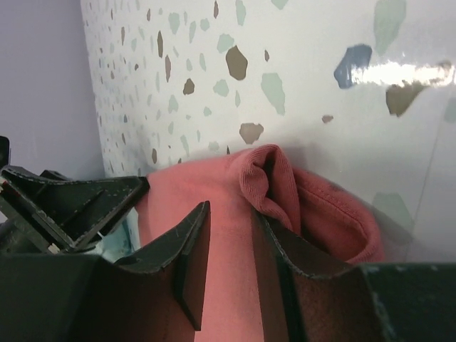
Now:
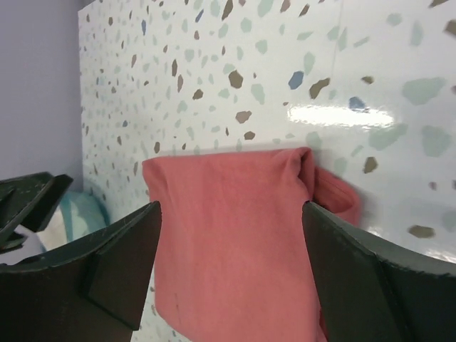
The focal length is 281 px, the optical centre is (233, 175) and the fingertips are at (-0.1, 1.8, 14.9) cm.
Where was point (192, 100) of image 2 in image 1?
[183, 96]
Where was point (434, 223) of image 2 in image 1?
out of view
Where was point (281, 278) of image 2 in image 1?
out of view
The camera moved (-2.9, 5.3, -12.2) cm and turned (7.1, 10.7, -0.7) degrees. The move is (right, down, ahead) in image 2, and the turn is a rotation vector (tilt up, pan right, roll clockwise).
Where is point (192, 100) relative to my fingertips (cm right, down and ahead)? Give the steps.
Match in image 1: (183, 96)
Lens distortion: small
With the camera's turn undone = (183, 96) rotated by (-7.1, -10.7, 0.7) degrees = (129, 129)
Disparity in x = 129 - 192 = -63 px
Pixels from centre = 129 - 233 = -104 px
Depth = (focal length * move right - pixels from centre * move ahead) / disparity = (281 * (-2.9) - (-104) * (-12.2)) / (-63) = (-814.9 - 1268.8) / (-63) = -2083.7 / (-63) = 33.1 cm
Right of the camera = (x - centre x) * depth / focal length = (192 - 233) * 33.1 / 281 = -4.8 cm
Down from the camera = (y - centre y) * depth / focal length = (100 - 175) * 33.1 / 281 = -8.8 cm
From the fingertips = (right, down, depth) - fingertips = (-4.8, -8.8, 33.1) - (-0.1, 1.8, 14.9) = (-4.7, -10.6, 18.2) cm
Is that point where the fingertips would close? no
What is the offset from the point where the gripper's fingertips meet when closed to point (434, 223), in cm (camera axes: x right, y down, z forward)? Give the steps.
Match in image 1: out of view, so can't triangulate
Depth: about 17.0 cm
Right of the camera = (x - centre x) * depth / focal length = (434 - 233) * 17.0 / 281 = 12.2 cm
Down from the camera = (y - centre y) * depth / focal length = (223 - 175) * 17.0 / 281 = 2.9 cm
From the fingertips = (right, down, depth) - fingertips = (12.2, 2.9, 17.0) - (-0.1, 1.8, 14.9) = (12.3, 1.1, 2.1) cm
Is that point where the fingertips would close? no
